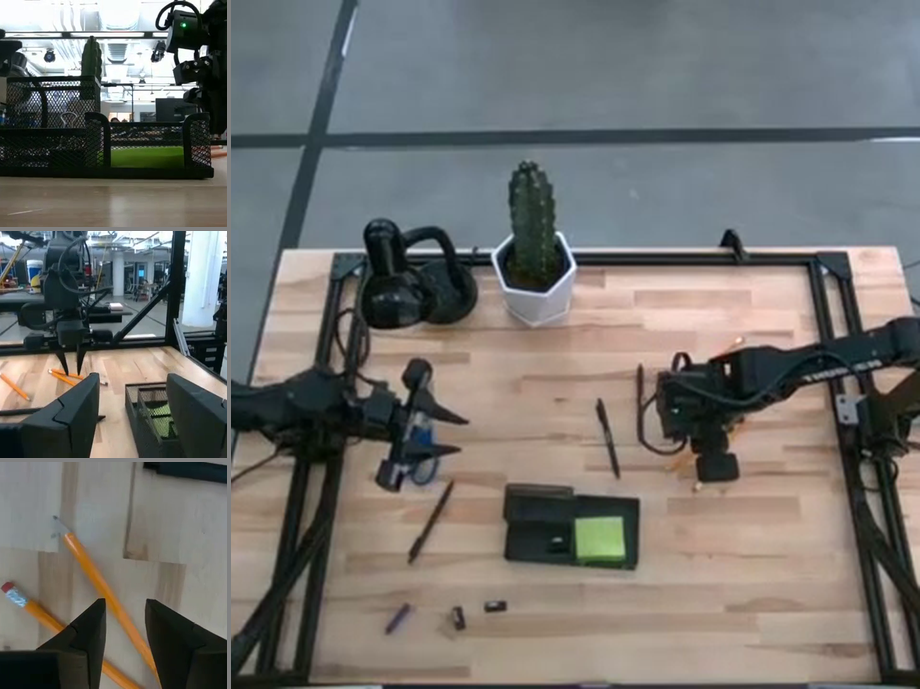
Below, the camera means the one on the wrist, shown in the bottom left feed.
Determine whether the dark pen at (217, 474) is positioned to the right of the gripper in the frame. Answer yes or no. Yes.
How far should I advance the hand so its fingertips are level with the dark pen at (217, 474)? 1.7 in.
